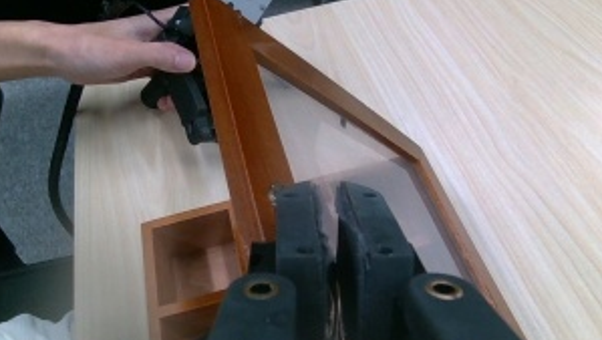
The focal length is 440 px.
(1) please estimate depth for pixel (162, 103)
(in cm)
Solution: roughly 41.2 centimetres
(2) please estimate depth for pixel (540, 141)
(in cm)
Solution: roughly 38.6 centimetres
(3) please estimate depth for pixel (458, 226)
(in cm)
Solution: roughly 30.2 centimetres
